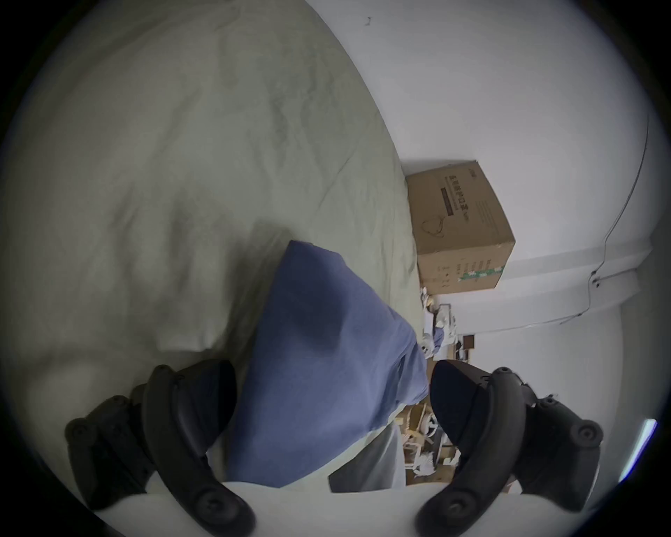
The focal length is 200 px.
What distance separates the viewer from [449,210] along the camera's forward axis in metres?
0.874

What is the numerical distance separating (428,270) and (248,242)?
3.300 ft

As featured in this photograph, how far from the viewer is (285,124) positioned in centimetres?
13.9

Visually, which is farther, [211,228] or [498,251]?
[498,251]

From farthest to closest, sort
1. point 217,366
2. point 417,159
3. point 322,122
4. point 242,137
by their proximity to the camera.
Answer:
1. point 417,159
2. point 322,122
3. point 242,137
4. point 217,366

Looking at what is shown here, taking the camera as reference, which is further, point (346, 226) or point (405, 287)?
point (405, 287)

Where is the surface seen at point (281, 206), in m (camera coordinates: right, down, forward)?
(-0.037, -0.043, 0.129)

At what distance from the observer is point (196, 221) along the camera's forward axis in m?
0.076

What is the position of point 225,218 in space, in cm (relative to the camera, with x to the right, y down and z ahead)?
(-5.7, -2.6, 9.0)

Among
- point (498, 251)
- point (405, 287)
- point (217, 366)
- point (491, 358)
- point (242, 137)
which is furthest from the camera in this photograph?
point (491, 358)

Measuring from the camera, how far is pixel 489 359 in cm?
248.8

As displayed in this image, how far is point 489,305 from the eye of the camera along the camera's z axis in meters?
2.780

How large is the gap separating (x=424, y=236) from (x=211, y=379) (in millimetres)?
971

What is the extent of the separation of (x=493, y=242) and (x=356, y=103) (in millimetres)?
770

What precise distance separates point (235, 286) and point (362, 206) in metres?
0.226

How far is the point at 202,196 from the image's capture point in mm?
78

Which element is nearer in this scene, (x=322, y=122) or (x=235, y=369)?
(x=235, y=369)

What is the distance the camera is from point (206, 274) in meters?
0.079

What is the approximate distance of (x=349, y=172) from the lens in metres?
0.251

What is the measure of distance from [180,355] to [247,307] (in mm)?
44

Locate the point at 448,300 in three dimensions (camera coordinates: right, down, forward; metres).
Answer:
(1.802, 0.492, 2.833)

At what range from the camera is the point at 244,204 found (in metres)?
0.102

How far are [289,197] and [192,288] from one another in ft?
0.311
